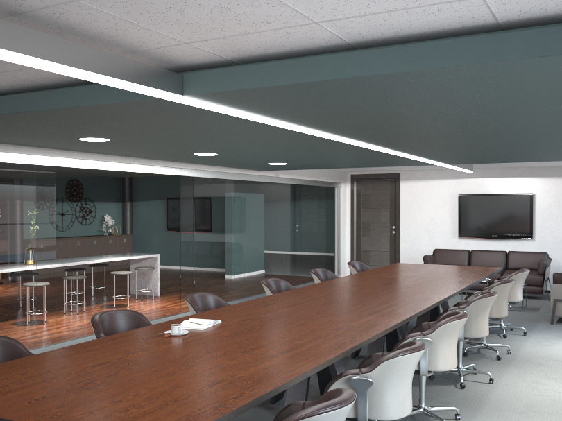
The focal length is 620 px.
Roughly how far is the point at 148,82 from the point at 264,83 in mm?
547

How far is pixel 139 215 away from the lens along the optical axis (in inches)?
602

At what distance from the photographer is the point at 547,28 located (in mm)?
2334

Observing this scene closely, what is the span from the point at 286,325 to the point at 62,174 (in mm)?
7726

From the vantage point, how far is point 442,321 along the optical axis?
3.94 metres

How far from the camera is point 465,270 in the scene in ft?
24.1

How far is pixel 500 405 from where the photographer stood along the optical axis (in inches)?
178

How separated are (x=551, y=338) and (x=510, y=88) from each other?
15.6 ft

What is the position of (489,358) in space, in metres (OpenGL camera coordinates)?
(2.02, -1.44, -5.94)

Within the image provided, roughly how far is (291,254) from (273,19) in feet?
27.5

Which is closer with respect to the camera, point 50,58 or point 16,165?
point 50,58

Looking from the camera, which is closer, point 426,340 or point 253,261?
point 426,340

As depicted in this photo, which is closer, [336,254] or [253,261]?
[253,261]

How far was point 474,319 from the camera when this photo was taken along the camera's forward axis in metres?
4.97

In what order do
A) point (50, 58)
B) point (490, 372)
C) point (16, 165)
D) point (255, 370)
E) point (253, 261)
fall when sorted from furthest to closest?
1. point (253, 261)
2. point (16, 165)
3. point (490, 372)
4. point (255, 370)
5. point (50, 58)

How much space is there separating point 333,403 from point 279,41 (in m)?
1.55

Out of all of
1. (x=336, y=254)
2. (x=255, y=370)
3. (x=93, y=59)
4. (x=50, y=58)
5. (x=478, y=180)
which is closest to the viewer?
(x=50, y=58)

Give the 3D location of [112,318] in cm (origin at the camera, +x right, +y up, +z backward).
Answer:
(-114, -73, -415)

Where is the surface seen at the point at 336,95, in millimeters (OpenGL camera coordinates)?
(281, 586, -3142)

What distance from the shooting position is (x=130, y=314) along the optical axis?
4212 millimetres

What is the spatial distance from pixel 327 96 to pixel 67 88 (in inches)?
59.5

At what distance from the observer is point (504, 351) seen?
20.4 ft

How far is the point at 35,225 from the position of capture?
5981 millimetres
